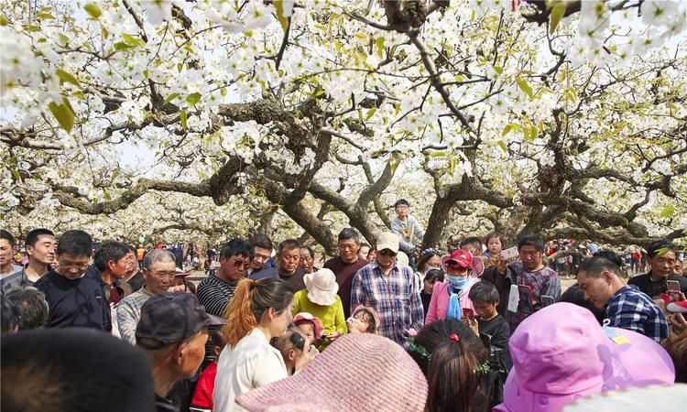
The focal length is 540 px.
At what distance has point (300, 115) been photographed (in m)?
6.64

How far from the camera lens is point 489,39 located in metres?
7.04

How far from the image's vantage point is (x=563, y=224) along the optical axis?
58.4 feet

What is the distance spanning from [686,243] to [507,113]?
3577 mm

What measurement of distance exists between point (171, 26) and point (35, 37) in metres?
0.98

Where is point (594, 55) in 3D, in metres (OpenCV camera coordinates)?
(1.05, -0.63, 2.23)

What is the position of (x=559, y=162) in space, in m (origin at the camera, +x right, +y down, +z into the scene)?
(3.56, -0.72, 8.84)

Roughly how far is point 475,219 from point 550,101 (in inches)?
650

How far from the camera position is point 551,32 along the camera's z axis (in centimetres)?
186

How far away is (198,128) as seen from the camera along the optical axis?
19.7 feet

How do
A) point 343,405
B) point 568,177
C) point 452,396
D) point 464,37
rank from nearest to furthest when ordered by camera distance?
point 343,405 < point 452,396 < point 464,37 < point 568,177

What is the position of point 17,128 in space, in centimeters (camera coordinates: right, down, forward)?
(-291, -69, 480)

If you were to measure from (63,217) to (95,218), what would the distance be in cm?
176

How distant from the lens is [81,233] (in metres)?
3.97

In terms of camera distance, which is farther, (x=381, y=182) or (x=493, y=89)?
(x=381, y=182)

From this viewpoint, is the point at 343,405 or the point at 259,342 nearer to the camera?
the point at 343,405

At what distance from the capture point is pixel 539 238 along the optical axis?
15.6 feet

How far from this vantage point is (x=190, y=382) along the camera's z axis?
11.0ft

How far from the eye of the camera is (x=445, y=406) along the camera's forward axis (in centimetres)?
222

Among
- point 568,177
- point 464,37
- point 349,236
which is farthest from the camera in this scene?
point 568,177

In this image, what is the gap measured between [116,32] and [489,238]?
189 inches

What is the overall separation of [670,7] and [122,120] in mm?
5508

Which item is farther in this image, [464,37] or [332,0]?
[464,37]
